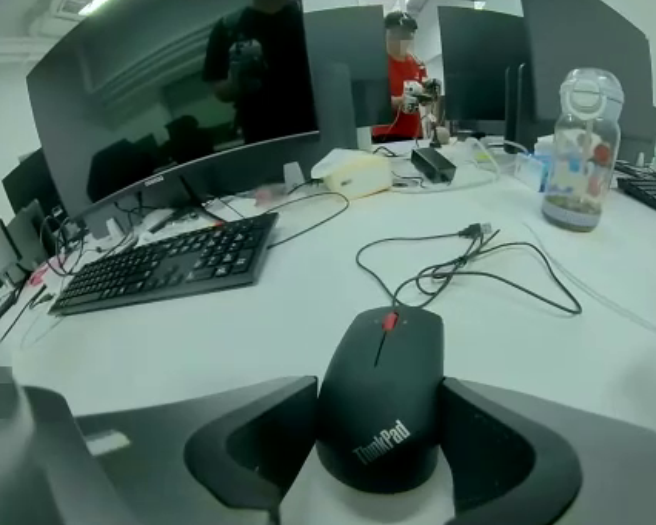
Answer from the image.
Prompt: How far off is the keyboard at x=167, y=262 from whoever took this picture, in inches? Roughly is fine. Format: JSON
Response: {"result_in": 11}

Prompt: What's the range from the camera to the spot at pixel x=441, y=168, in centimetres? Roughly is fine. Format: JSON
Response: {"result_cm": 37}

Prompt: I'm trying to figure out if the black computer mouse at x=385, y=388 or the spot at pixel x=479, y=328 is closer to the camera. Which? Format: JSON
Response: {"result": "black computer mouse at x=385, y=388"}

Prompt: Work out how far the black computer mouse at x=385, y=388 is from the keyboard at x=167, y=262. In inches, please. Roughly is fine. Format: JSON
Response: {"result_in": 12}

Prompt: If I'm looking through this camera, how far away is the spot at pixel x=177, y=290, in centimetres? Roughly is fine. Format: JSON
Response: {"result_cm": 23}

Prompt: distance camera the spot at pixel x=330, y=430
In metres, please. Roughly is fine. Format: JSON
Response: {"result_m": 0.08}

